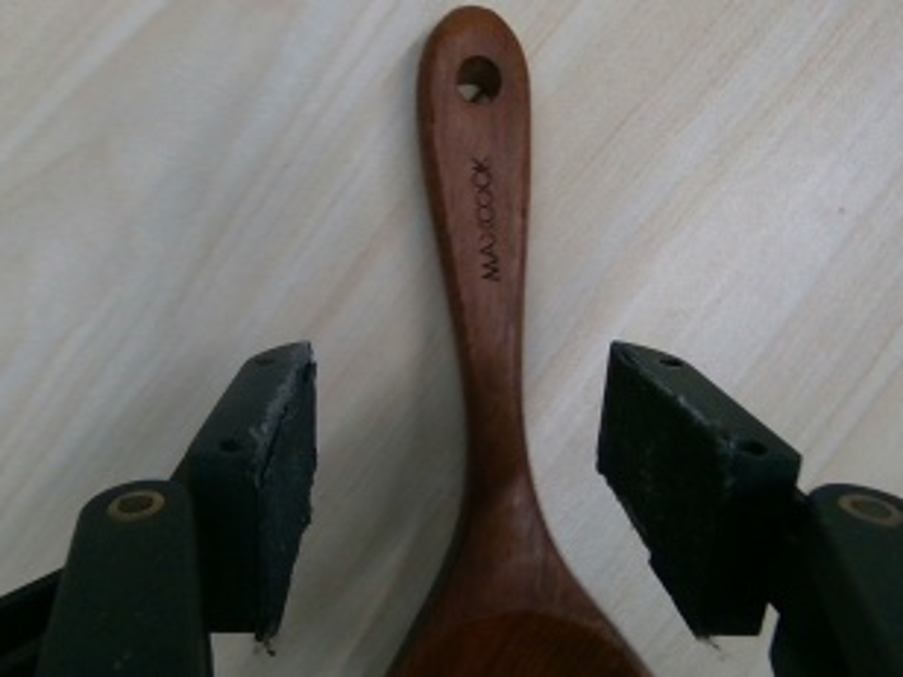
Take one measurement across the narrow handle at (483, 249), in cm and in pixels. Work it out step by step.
Physical size ≈ 1.7 cm
Edge pixels: (441, 249), (526, 249)
Apparent size = 526 − 441 = 85 px
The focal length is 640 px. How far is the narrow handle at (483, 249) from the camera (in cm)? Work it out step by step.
Depth = focal length × physical size / apparent size = 640 × 1.7 / 85 = 12.8 cm
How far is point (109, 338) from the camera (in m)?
0.138
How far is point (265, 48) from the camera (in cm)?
13.8
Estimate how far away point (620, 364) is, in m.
0.096
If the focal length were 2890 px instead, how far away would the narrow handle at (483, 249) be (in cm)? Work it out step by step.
Depth = focal length × physical size / apparent size = 2890 × 1.7 / 85 = 57.8 cm
